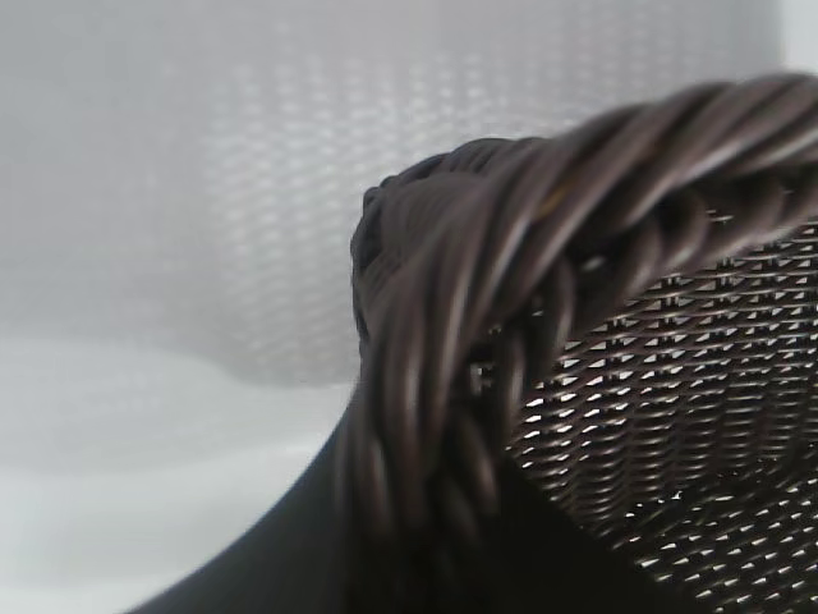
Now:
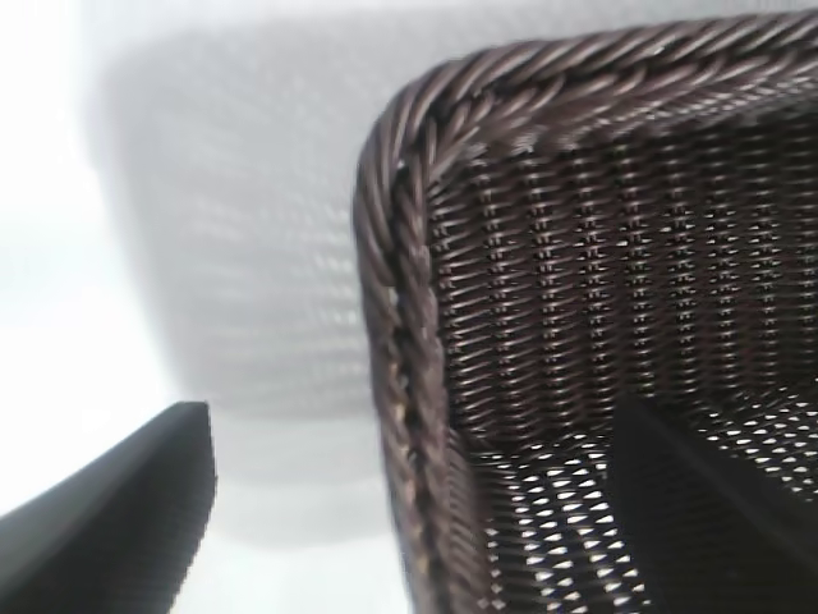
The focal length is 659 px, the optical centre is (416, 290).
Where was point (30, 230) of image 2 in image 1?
out of view
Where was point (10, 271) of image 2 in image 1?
out of view
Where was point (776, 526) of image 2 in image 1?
on the gripper
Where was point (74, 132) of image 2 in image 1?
out of view
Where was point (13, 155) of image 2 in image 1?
out of view
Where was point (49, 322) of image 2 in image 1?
out of view
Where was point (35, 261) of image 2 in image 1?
out of view
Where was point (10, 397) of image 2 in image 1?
out of view
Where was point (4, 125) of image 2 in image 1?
out of view
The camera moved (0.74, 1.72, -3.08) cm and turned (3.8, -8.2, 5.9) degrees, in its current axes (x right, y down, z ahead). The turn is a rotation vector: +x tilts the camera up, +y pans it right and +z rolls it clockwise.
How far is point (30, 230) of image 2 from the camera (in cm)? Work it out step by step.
Match in image 1: out of view, so can't triangulate
Depth ≈ 24.2 cm
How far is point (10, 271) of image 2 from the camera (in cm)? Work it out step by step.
Match in image 1: out of view, so can't triangulate
Depth ≈ 24.3 cm
